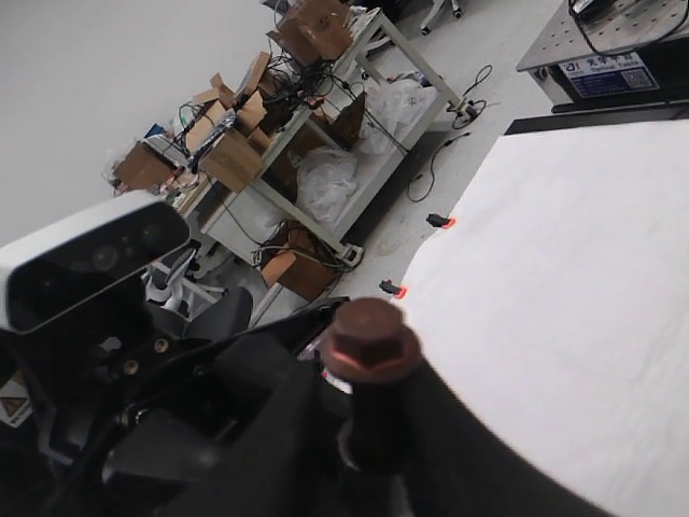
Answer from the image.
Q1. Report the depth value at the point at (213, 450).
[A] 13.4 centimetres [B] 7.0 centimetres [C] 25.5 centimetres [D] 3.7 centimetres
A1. A

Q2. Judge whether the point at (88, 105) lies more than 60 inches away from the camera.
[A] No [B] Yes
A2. B

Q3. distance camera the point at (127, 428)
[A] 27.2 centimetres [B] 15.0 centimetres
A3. B

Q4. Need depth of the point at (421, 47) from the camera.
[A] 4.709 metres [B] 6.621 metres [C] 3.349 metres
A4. C

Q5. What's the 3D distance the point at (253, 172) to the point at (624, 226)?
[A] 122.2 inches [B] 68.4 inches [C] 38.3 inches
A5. B

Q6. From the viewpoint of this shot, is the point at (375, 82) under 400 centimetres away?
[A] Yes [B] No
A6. A

